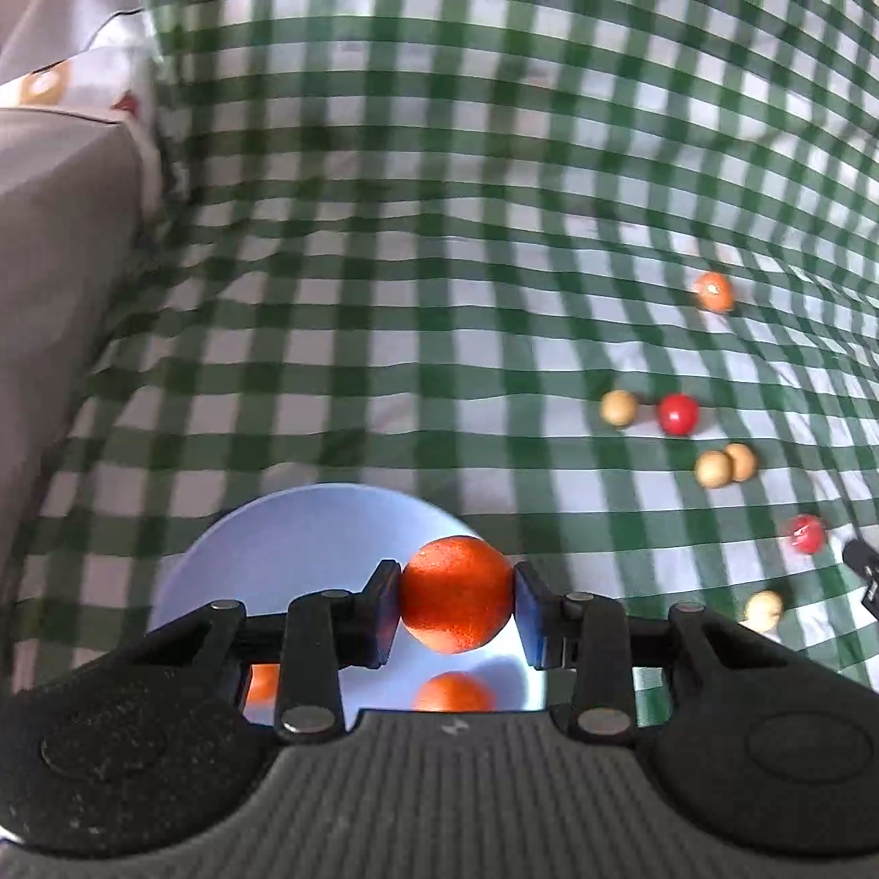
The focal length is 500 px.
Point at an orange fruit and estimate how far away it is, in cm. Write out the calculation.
Position in the image: (457, 594)
Opposite edges: (456, 536), (456, 653)
Size in the image = 653 - 536 = 117 px
Real size ≈ 3.2 cm
Depth = focal length * real size / size in the image = 500 * 3.2 / 117 = 13.7 cm
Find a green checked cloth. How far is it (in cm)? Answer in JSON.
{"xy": [474, 271], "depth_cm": 40.2}
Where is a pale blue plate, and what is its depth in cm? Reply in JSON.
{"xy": [298, 541], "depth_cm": 25.9}
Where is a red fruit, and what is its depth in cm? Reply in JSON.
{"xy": [678, 413], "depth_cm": 34.2}
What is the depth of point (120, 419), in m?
0.277
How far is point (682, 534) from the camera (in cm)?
31.3
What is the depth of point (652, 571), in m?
0.295
